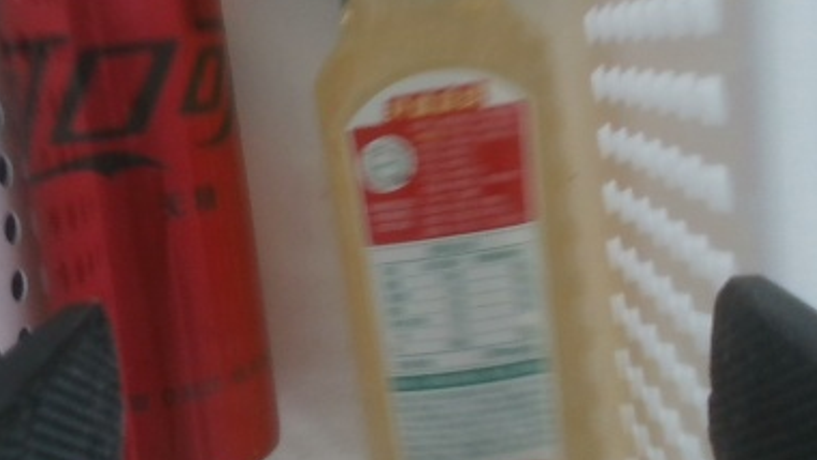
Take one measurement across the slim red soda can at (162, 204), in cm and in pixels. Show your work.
Real span ≈ 5.1 cm
Edge pixels: (31, 227), (245, 191)
Span in the image = √((245 − 31)² + (227 − 191)²) = 217 px
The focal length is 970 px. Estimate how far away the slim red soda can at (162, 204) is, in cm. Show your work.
Depth = focal length × real span ÷ span in the image = 970 × 5.1 ÷ 217 = 22.8 cm
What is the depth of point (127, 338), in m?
0.223
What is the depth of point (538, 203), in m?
0.211
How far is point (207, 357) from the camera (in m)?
0.228
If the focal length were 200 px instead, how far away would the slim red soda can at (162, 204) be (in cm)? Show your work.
Depth = focal length × real span ÷ span in the image = 200 × 5.1 ÷ 217 = 4.7 cm
